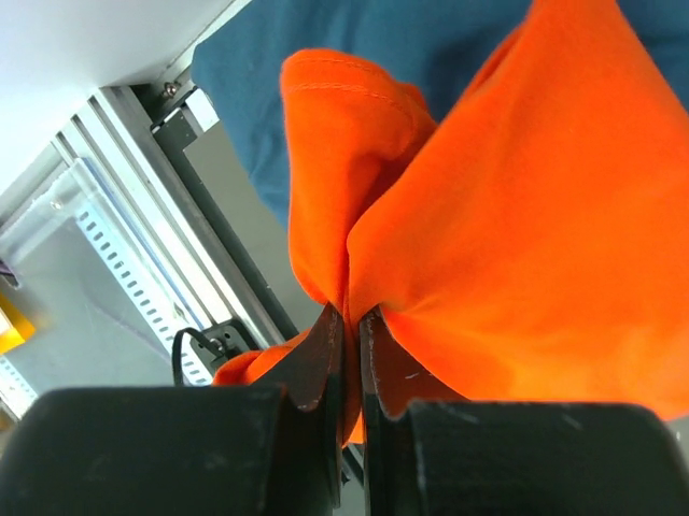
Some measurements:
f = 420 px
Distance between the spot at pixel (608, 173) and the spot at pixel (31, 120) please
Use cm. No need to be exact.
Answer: 39 cm
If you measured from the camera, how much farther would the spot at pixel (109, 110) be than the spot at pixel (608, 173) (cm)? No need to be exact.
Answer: 17 cm
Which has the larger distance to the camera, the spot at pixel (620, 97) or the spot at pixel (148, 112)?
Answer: the spot at pixel (148, 112)
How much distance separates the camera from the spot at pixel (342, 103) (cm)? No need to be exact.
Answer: 13 cm
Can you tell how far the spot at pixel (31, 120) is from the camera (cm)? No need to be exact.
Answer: 32 cm
